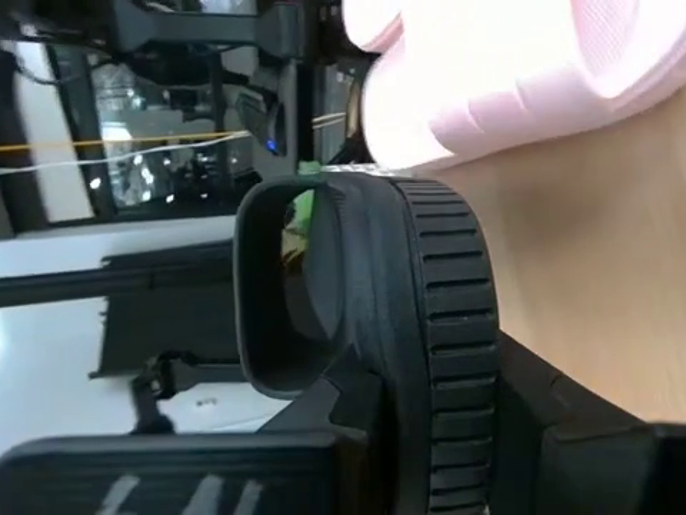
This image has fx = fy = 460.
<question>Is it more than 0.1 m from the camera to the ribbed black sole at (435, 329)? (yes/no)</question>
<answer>no</answer>
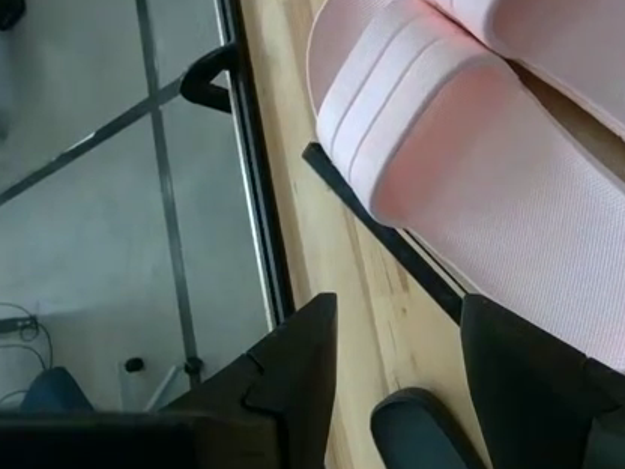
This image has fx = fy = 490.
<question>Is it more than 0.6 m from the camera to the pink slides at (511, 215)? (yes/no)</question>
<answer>no</answer>
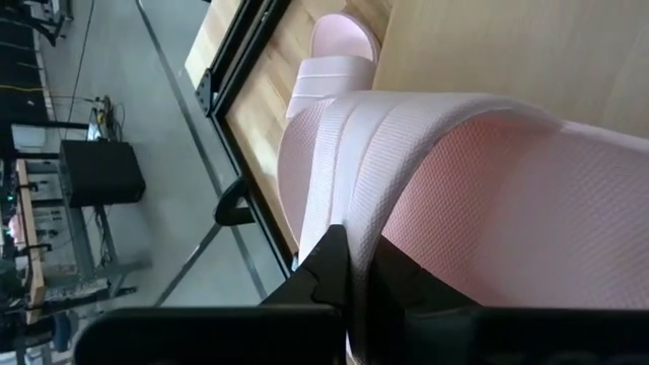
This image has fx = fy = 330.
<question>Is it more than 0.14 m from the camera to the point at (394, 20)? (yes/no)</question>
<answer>yes</answer>
